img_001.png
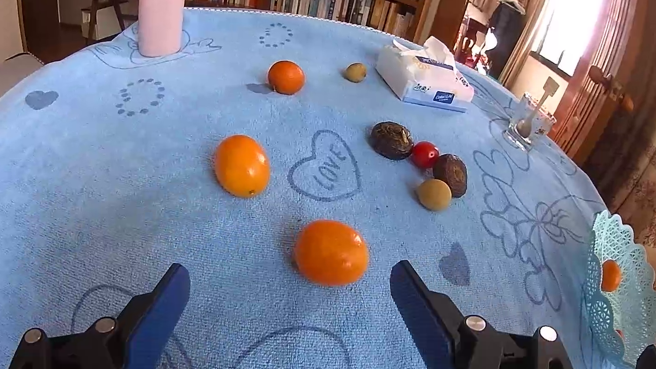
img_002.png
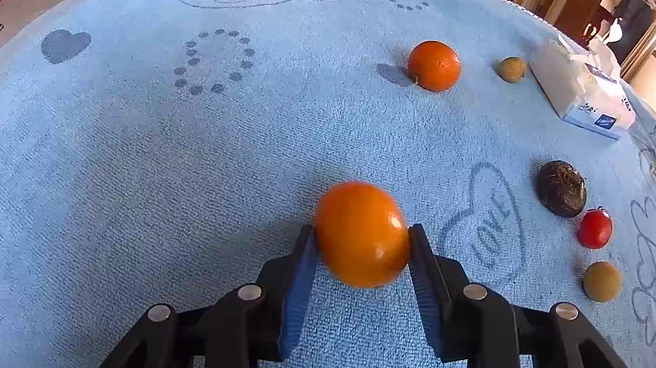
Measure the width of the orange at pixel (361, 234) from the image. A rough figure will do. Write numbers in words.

Three centimetres.

